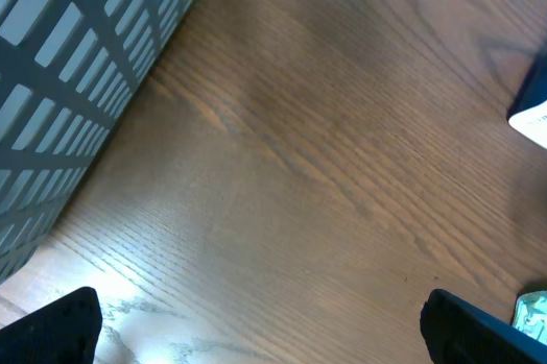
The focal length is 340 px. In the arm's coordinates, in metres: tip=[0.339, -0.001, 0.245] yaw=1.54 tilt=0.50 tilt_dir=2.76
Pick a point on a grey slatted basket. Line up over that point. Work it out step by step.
Grey slatted basket: at (19, 123)
Where the gripper would land: (211, 223)
Gap right in the picture ≈ -0.092 m
Gap up in the picture ≈ 0.060 m
Picture right, in the arm's axes = (cos(yaw), sin(yaw)) = (cos(1.54), sin(1.54)) = (0.031, 1.000)
Picture up, in the arm's axes = (-sin(yaw), cos(yaw)) = (-1.000, 0.031)
Move = gap right * picture right + gap up * picture up = -0.092 * (0.031, 1.000) + 0.060 * (-1.000, 0.031) = (-0.063, -0.090) m
New position = tip + move = (0.339, -0.001) + (-0.063, -0.090) = (0.276, -0.091) m
Length of the move = sqrt((-0.063)^2 + (-0.090)^2) = 0.110 m
Already lined up (within 0.02 m)? 0.110 >= 0.02, so no
